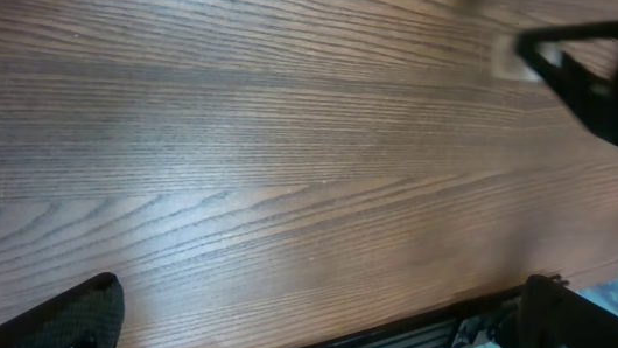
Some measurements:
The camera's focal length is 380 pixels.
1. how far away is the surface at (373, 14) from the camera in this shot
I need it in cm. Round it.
~27 cm
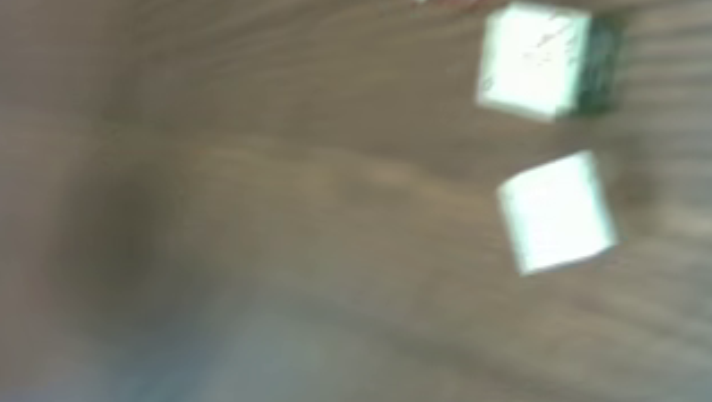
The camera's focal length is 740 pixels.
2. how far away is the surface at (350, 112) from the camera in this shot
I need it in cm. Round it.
~32 cm
